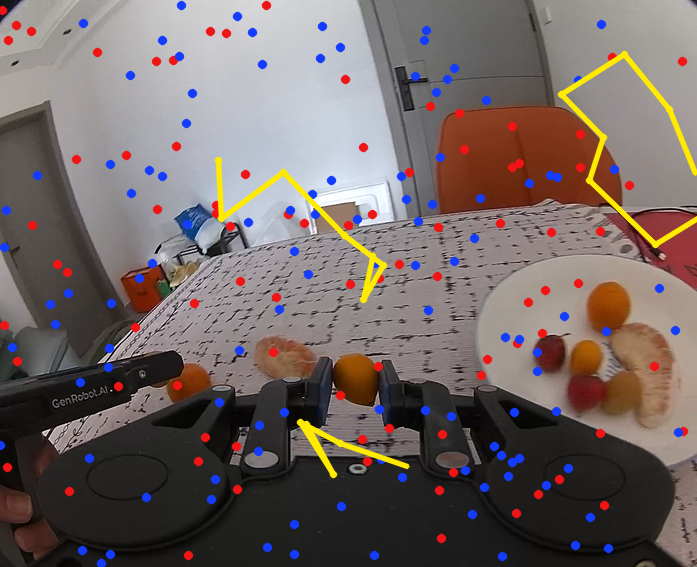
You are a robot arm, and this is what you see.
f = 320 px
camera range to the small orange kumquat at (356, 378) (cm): 12
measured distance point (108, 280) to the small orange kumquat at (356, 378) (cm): 289
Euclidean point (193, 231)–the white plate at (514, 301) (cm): 188
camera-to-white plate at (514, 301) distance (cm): 23
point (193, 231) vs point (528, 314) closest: point (528, 314)
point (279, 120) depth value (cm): 154
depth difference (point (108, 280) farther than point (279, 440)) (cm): 206
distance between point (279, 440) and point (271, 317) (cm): 28
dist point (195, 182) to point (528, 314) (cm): 206
